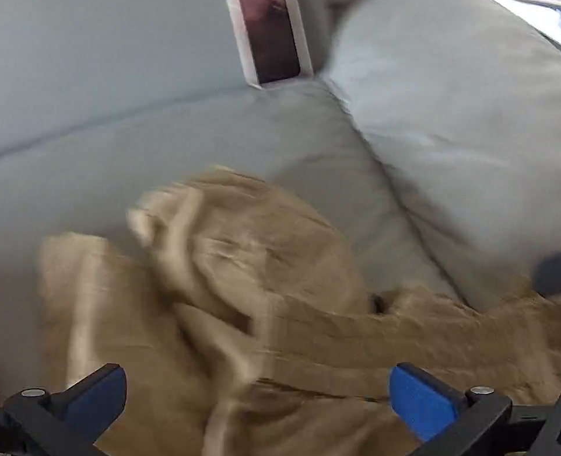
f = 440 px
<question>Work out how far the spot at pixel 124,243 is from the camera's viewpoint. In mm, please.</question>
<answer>345 millimetres</answer>
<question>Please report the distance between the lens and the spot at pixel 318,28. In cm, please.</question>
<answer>53.8 centimetres</answer>
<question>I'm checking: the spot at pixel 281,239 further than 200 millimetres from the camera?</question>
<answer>yes</answer>
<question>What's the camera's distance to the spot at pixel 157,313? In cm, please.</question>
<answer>26.6 centimetres</answer>
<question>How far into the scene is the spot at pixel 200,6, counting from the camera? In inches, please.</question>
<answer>19.8 inches</answer>
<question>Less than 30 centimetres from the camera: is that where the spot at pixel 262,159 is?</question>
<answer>no</answer>
